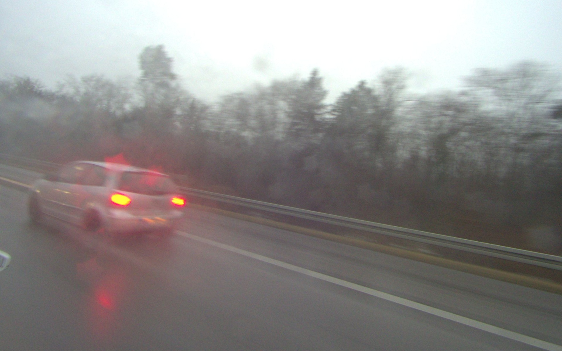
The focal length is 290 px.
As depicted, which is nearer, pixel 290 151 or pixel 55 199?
pixel 55 199

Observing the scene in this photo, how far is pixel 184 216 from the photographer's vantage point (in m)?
4.85

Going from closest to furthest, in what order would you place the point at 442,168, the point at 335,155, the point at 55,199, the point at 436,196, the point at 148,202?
the point at 148,202 < the point at 55,199 < the point at 436,196 < the point at 335,155 < the point at 442,168

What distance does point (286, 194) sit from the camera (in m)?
15.6

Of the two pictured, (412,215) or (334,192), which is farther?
(334,192)

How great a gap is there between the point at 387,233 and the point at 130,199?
7004 millimetres

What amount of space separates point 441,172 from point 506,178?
53.1 ft

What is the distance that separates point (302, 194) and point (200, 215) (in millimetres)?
10270

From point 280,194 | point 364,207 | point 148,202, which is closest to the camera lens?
point 148,202

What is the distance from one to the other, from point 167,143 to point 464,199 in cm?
1144

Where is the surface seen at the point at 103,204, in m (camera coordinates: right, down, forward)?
(-2.98, 0.34, 4.83)

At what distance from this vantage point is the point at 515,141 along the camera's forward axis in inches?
1400

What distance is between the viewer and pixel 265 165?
30452 mm

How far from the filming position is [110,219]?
477cm

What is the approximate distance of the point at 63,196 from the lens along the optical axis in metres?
5.51

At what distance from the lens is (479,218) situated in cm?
1110

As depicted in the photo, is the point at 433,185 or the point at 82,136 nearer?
the point at 433,185

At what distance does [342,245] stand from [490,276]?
3.75m

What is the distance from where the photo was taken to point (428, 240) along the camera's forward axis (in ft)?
26.6

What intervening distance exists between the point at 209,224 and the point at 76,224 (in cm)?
237

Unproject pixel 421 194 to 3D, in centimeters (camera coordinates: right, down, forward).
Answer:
(604, 44, 1253)

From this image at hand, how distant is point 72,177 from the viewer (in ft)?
17.5

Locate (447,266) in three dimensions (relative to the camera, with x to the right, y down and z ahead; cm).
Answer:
(438, 212, 769)
